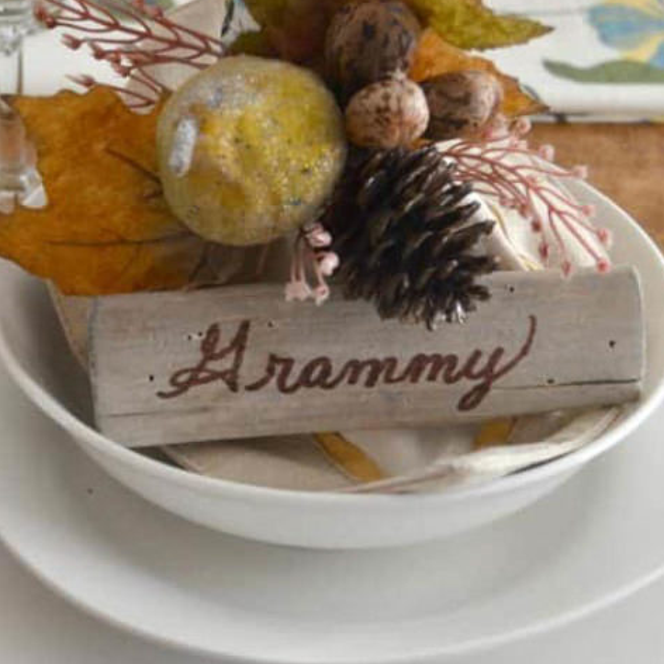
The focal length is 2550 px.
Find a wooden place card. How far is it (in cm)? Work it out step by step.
Location: (358, 359)
Opposite edges: (93, 376), (643, 341)
Span in the image = √((643 - 93)² + (376 - 341)²) = 551 px
Real span ≈ 15.6 cm
Depth = focal length × real span / span in the image = 2550 × 15.6 / 551 = 72.2 cm
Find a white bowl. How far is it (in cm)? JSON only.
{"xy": [320, 509], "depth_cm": 68.6}
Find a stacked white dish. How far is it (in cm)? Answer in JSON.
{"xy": [329, 623], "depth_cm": 70.2}
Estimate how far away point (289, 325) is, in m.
0.72
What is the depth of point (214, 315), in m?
0.71
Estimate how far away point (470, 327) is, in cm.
72.3
